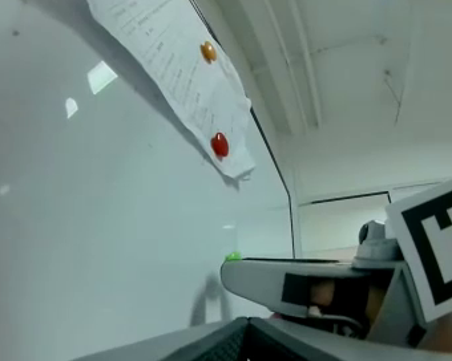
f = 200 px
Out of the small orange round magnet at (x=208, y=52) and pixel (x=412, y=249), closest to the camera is pixel (x=412, y=249).
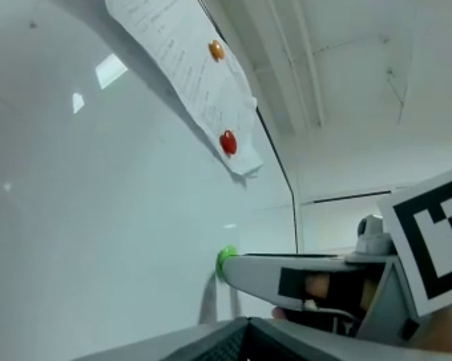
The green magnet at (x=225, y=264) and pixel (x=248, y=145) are 19.9 centimeters apart.
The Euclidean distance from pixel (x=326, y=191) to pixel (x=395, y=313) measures 244.9 centimeters.
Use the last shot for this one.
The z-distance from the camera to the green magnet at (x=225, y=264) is 15.8 centimeters.
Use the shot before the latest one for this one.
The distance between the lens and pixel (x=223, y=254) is 20.0 centimeters.
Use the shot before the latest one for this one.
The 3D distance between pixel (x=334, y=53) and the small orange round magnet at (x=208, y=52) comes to 255.1 centimeters.
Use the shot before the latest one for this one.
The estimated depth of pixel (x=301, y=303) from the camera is 10.4 centimeters.
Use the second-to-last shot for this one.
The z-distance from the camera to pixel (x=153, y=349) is 6.0 centimeters.
